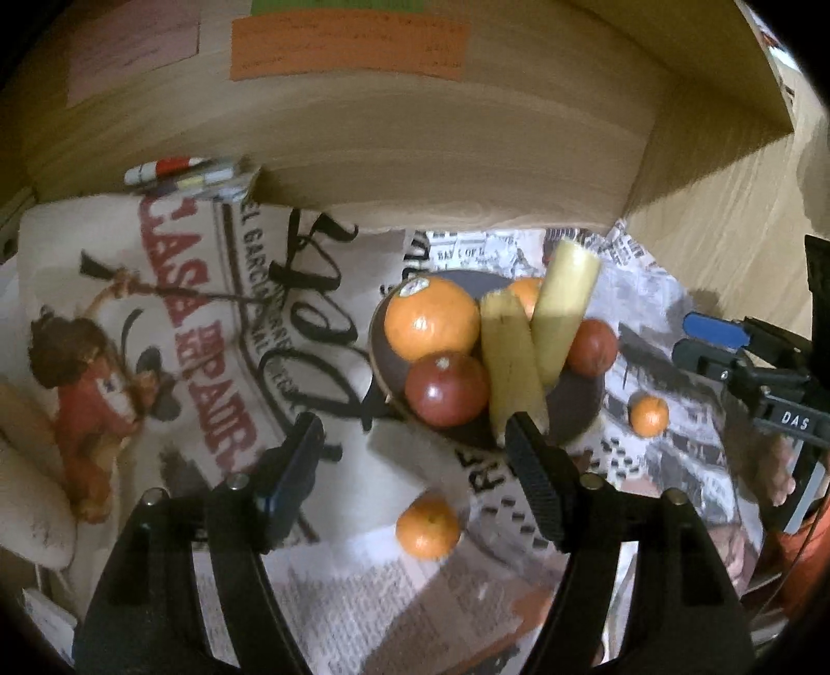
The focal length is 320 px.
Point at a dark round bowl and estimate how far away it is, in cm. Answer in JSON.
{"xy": [576, 410], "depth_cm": 21.1}
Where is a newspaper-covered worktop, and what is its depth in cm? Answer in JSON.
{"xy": [332, 597], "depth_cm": 12.1}
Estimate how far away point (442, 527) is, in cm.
14.0
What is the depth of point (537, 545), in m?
0.152
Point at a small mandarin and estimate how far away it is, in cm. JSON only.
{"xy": [427, 526], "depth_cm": 14.0}
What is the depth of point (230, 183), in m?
0.172
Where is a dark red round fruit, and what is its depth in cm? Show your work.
Pixel: (447, 388)
Edge pixels: (405, 398), (488, 381)
Size in the image = √((488 - 405)² + (398 - 381)²) = 85 px
Real size ≈ 4.9 cm
Distance = focal length × real size / size in the image = 320 × 4.9 / 85 = 18.4 cm
